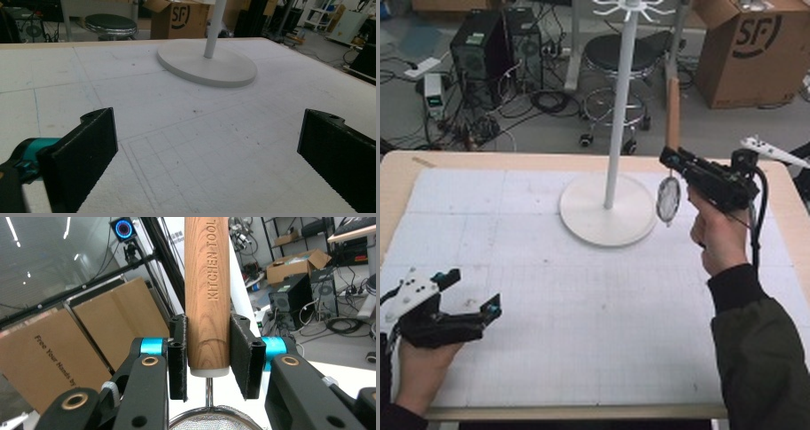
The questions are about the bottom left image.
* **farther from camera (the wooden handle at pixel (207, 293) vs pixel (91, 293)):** Pixel (91, 293).
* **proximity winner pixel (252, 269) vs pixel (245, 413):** Pixel (245, 413).
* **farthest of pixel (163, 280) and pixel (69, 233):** Pixel (69, 233).
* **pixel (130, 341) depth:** 7 ft.
